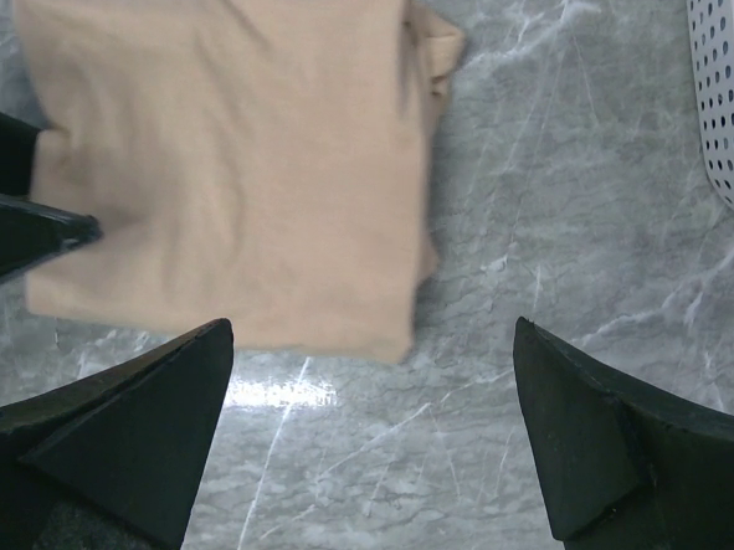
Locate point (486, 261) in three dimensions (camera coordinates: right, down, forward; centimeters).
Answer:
(7.5, -0.9, 30.3)

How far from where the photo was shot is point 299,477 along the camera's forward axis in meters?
0.330

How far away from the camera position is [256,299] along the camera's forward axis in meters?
0.302

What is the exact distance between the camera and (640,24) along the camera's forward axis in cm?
28.1

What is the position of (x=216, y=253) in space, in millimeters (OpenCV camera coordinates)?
(-91, -13, 301)

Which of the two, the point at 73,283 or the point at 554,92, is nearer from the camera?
the point at 554,92

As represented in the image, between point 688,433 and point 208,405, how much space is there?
11.1 centimetres

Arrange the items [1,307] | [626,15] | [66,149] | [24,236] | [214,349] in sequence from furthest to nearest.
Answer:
[1,307]
[66,149]
[626,15]
[24,236]
[214,349]

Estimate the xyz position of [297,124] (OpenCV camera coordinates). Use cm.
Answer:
(-4.1, -8.9, 28.9)

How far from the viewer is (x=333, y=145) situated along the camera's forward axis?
0.940ft

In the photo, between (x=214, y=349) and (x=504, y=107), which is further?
(x=504, y=107)

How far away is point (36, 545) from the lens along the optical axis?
0.239ft

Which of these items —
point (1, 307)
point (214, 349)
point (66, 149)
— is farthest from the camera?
point (1, 307)

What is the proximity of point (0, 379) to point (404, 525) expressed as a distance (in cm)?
29.8

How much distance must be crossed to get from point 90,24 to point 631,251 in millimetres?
352

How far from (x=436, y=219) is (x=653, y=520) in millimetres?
247

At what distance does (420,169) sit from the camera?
27.5cm

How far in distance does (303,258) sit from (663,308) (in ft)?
0.731

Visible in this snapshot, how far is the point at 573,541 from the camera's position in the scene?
100mm

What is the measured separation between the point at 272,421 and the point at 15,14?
296mm

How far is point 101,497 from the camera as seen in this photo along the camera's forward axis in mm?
85

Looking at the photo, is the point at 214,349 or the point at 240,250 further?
the point at 240,250

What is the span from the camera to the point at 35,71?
0.306 meters
